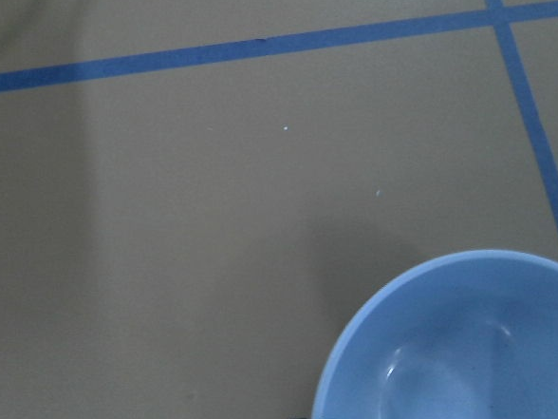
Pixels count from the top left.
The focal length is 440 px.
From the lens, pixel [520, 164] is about 0.228 meters away.
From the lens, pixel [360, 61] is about 0.230 meters away.
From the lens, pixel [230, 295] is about 0.201 meters away.
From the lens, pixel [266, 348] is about 0.199 meters away.
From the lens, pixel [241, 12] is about 0.229 meters away.
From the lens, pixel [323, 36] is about 0.230 meters away.
